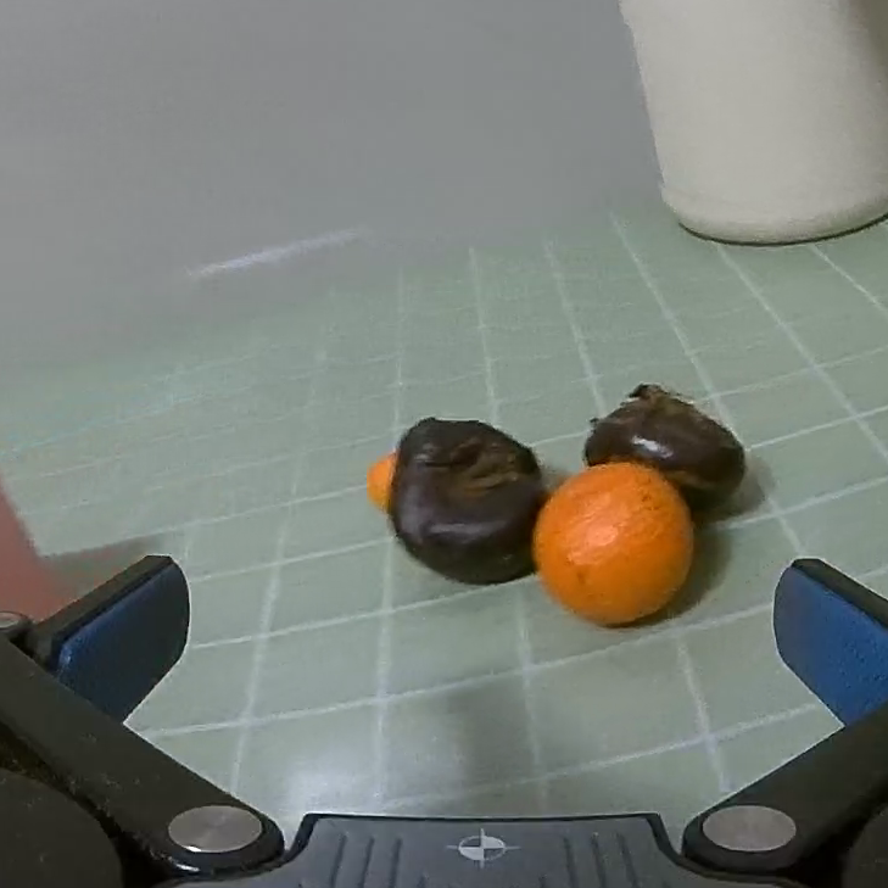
The dark brown wrinkled fruit @ <467, 500> is fixed in place; which horizontal direction should the round orange tangerine be shifted to reach it? Answer: left
Is the round orange tangerine too wide for the jaws at an opening of 6 cm? Answer: No.
